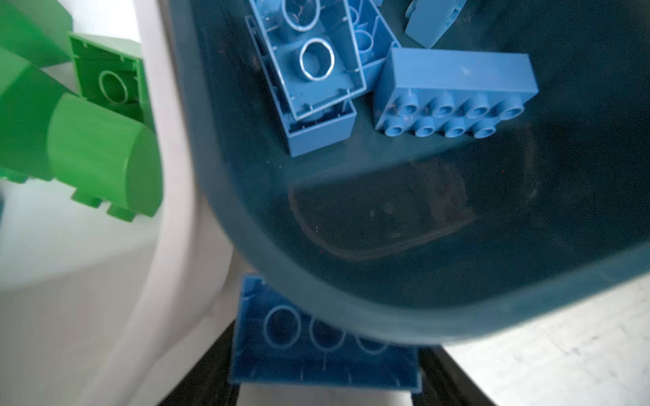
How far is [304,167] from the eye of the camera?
11.3cm

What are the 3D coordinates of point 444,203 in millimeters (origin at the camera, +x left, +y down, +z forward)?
(-60, 3, 113)

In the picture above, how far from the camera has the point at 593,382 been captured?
10.1cm

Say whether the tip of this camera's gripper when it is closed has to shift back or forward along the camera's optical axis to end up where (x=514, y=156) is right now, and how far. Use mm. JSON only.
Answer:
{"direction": "forward", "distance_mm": 28}

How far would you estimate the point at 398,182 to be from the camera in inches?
4.52

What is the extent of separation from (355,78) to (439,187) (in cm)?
6.5

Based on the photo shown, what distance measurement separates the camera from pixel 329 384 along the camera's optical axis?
2.93 inches

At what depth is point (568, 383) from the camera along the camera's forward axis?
100 millimetres

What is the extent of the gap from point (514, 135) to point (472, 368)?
0.112 m

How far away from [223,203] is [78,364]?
10.6 cm

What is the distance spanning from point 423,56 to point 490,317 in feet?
0.313

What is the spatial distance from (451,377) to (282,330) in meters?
0.053

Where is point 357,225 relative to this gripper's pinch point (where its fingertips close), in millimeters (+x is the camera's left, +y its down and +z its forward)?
(-17, -39, 14)

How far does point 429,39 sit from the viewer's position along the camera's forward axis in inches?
5.25

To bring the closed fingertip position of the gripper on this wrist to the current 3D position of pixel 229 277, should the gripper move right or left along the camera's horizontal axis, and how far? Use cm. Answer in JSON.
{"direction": "left", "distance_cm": 4.1}

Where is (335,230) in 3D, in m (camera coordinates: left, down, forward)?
(-0.006, 0.014, 0.106)

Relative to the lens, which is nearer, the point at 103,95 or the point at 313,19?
the point at 313,19

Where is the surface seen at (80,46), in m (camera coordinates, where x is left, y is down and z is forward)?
(0.102, -0.059, 0.095)

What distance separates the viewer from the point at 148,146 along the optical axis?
9.1 centimetres

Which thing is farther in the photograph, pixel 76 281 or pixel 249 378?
pixel 76 281

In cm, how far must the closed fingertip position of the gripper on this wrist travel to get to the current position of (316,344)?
1.8

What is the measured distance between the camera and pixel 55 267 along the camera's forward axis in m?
0.096

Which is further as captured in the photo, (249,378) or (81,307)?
(81,307)

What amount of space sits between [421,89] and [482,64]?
0.031 meters

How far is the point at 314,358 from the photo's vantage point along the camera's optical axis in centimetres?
7.8
